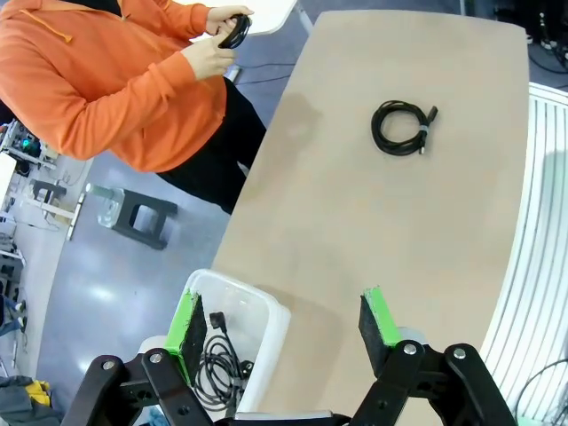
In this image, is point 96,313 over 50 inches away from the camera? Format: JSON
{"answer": true}
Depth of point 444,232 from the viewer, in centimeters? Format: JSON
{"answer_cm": 53.8}
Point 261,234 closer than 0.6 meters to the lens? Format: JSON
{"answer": false}
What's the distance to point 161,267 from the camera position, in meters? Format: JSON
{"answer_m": 2.045}
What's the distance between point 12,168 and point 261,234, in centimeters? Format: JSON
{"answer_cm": 273.1}
